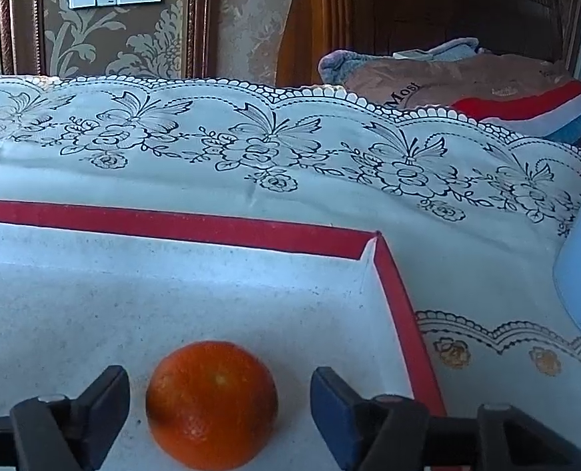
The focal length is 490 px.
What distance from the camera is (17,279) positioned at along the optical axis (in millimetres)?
214

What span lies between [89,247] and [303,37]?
95.9 centimetres

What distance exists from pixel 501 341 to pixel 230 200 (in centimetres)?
18.0

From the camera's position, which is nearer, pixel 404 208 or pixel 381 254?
pixel 381 254

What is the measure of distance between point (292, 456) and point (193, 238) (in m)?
0.109

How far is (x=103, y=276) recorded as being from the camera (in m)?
0.225

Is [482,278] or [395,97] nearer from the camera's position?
[482,278]

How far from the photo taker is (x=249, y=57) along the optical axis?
3.563ft

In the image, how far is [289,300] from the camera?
23.0 cm

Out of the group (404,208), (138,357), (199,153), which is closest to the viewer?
(138,357)

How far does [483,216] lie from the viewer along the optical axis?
342 mm

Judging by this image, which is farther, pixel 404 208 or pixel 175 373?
pixel 404 208

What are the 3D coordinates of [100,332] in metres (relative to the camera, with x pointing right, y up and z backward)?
(-0.080, -0.041, -0.197)

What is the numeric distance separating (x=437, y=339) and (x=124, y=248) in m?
0.154

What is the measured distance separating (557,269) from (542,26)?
2.138 m

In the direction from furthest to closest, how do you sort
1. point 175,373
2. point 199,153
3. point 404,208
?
point 199,153
point 404,208
point 175,373

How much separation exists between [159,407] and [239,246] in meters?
0.099

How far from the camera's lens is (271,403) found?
6.00 inches

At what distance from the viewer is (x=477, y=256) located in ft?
0.967

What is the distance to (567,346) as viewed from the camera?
235 millimetres

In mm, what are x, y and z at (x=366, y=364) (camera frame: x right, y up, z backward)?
(33, -54, -205)

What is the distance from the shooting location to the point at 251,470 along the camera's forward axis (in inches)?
6.10

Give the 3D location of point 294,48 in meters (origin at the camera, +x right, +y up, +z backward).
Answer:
(0.018, 0.427, -1.086)
